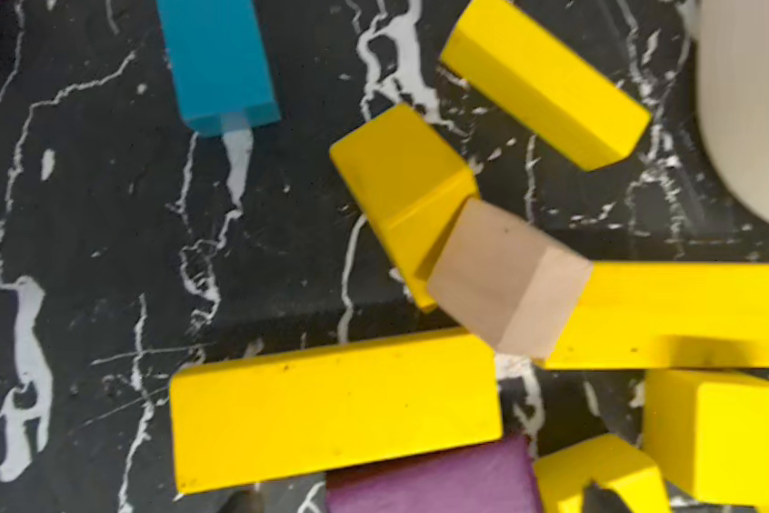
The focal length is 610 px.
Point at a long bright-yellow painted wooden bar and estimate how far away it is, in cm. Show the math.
Pixel: (334, 406)
Edges: (172, 432), (497, 385)
Size in pixels = √((497 - 172)² + (432 - 385)²) = 328 px
Physical size ≈ 8.9 cm
Distance = focal length · physical size / size in pixels = 610 · 8.9 / 328 = 16.6 cm
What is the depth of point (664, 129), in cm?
20.6
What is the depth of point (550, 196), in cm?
19.8
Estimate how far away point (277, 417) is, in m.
0.166
